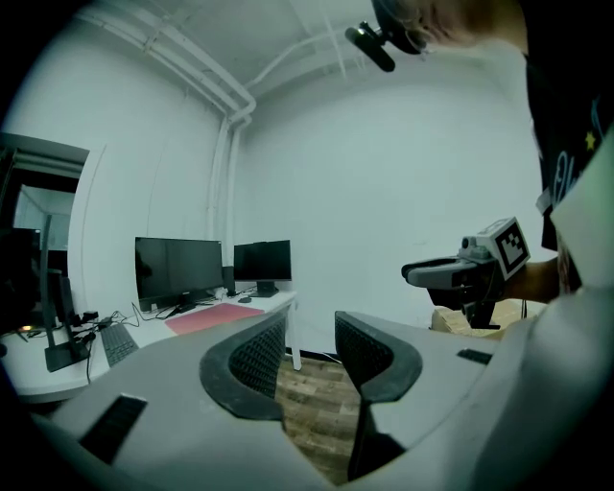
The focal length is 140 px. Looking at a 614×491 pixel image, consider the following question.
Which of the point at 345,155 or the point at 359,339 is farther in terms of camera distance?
the point at 345,155

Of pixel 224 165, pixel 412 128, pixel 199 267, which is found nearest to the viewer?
pixel 199 267

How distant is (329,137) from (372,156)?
49.3 cm

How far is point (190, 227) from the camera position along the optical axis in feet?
3.38

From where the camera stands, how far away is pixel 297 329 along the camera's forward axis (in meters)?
1.31

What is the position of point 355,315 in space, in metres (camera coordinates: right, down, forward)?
(0.034, 0.054, 0.101)

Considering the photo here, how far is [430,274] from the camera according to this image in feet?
0.52

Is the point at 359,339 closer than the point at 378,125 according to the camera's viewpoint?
Yes

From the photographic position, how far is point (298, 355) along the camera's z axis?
1157 mm

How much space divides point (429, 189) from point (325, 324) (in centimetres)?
148.7

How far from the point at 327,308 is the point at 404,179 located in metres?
1.30

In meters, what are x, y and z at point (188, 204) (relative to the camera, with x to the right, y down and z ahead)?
(-1.051, -0.348, 1.016)

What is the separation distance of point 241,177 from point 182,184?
29.28 inches

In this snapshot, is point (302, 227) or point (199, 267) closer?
point (199, 267)

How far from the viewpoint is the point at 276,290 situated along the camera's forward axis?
4.144 ft

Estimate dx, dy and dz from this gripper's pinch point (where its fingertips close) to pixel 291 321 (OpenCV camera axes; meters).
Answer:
(-0.178, 0.629, 1.086)

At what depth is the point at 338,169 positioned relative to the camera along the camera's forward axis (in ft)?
4.07

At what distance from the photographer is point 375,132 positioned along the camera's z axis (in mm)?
1119

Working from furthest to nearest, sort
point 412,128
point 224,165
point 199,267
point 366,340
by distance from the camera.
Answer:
point 224,165
point 412,128
point 199,267
point 366,340

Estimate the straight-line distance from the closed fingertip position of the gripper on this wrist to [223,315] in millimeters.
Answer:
849

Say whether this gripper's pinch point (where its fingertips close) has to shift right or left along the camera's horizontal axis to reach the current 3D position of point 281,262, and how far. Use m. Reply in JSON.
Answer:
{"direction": "left", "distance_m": 0.234}

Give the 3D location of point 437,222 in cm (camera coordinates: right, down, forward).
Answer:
(102.4, -17.7, 94.3)

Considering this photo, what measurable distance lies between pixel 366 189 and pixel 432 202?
561 millimetres

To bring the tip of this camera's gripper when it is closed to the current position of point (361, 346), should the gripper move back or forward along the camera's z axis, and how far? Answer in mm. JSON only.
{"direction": "back", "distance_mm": 35}

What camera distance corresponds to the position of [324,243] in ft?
4.13

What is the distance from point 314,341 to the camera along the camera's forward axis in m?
1.26

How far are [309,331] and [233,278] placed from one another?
0.86 m
